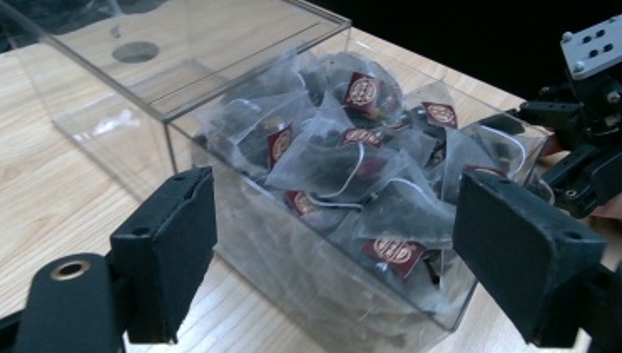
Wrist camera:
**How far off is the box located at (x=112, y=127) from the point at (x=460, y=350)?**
It's about 9.6 inches.

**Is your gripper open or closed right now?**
Your gripper is open, with a wide gap between its two black fingers.

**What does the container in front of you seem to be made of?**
It seems to be made of clear plastic, probably acrylic.

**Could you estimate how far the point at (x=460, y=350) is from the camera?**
Roughly 8.5 inches from the viewpoint.

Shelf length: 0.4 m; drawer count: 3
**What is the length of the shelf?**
0.4 m

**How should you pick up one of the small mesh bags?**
Pinch it gently by its string or a loose corner so the thin mesh doesn't tear.

